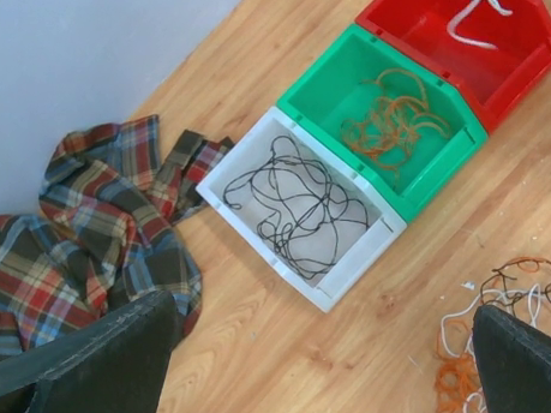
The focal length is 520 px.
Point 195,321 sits 0.586 m from the camera.
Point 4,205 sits 0.686 m from the camera.
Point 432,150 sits 0.548 m from the camera.
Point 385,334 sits 0.507 m from the camera.
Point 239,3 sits 0.728 m from the camera.
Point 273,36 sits 0.688 m from the camera.
